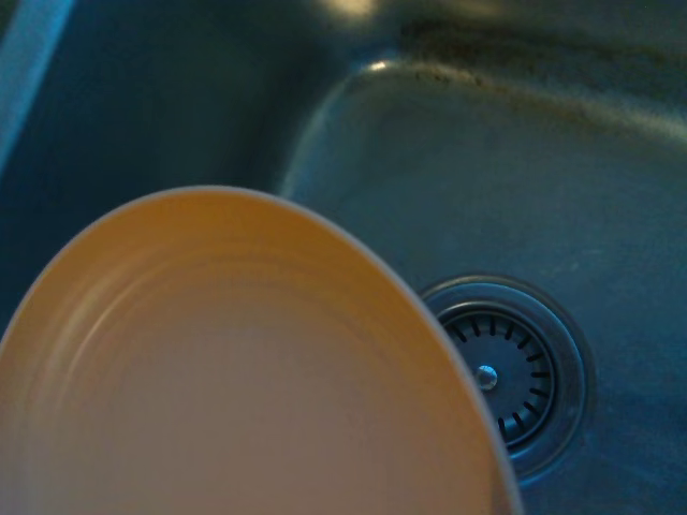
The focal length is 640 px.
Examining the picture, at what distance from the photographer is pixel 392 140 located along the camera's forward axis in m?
0.379

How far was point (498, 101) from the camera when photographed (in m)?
0.357
